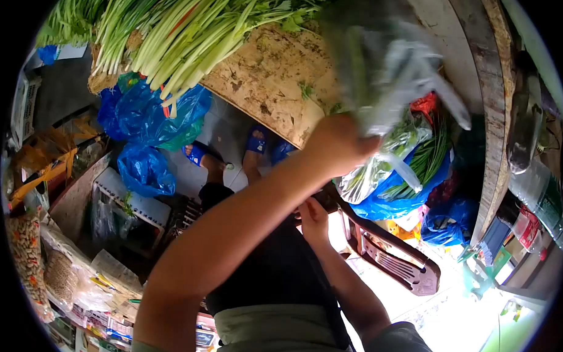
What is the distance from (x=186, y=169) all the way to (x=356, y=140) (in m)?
1.042

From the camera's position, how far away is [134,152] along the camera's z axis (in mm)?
690

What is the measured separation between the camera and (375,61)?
0.208 meters

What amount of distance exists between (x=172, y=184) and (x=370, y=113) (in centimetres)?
102.9

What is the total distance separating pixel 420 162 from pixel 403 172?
0.297 m

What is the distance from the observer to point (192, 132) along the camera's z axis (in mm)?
771

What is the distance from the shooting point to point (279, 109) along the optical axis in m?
0.503

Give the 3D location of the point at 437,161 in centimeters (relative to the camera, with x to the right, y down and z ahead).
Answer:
(64.2, -5.8, 57.5)

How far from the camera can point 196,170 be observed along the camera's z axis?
3.345 feet

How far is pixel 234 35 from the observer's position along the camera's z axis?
32.4 cm

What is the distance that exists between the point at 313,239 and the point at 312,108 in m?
0.361

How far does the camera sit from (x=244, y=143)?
105.7 cm

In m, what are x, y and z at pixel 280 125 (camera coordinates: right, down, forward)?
(-0.003, -0.145, 0.527)

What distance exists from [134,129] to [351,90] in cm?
90.1

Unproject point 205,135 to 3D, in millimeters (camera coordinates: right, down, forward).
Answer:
(-423, -221, 972)

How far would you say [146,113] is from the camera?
52.4cm

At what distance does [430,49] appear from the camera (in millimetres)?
176
